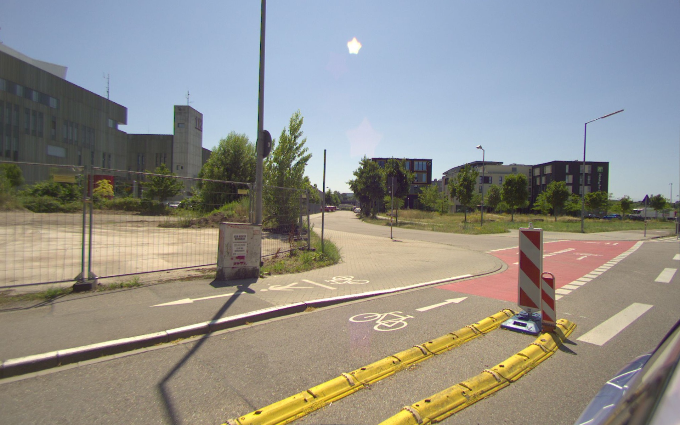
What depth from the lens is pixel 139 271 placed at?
7551 mm

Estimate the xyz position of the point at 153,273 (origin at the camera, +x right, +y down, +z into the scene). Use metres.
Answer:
(-3.80, 1.32, 7.35)

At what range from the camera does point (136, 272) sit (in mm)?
7571

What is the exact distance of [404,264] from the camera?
9.88 meters

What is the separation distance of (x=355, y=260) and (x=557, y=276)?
16.5 ft

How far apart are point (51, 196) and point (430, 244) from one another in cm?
5004

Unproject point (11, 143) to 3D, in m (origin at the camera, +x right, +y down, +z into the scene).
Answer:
(-52.40, -10.01, 56.79)

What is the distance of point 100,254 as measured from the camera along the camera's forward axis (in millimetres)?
9888

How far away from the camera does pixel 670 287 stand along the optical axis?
23.5 ft

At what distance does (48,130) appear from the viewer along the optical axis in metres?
63.9

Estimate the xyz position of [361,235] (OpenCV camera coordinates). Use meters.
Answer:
(1.45, 1.47, 19.54)

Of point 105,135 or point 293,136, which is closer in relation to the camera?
point 293,136

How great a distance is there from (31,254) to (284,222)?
1213 cm

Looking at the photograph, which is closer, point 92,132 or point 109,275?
point 109,275

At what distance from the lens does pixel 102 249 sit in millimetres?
10760

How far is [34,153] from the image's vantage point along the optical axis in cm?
6100

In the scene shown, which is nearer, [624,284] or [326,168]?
[624,284]

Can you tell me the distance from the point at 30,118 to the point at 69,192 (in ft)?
87.8

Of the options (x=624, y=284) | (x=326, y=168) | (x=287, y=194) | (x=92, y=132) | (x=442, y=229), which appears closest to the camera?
(x=624, y=284)

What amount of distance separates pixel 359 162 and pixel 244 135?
70.6ft

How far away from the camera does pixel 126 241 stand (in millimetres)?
13295

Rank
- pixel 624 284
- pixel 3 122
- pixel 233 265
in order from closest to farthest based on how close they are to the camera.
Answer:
pixel 233 265
pixel 624 284
pixel 3 122

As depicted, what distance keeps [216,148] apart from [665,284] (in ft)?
118
